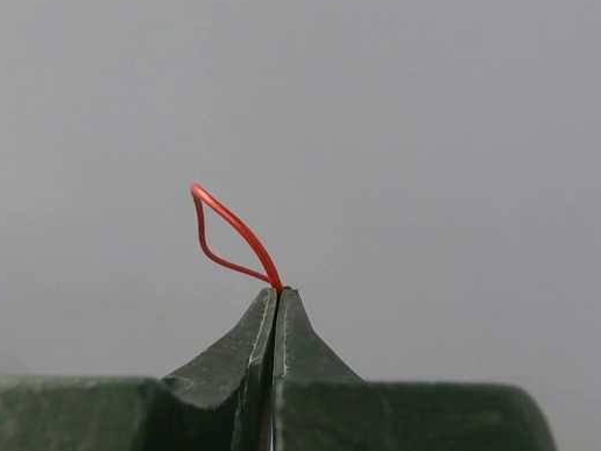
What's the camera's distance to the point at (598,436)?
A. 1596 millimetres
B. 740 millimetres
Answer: B
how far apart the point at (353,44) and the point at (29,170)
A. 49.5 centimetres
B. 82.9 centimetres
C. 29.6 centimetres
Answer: A
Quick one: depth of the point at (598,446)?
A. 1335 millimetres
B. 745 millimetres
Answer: B
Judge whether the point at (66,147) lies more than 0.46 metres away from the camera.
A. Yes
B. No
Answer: A
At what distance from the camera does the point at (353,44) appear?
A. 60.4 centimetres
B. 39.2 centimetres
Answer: A
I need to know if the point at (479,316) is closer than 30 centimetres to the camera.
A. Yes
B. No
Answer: B
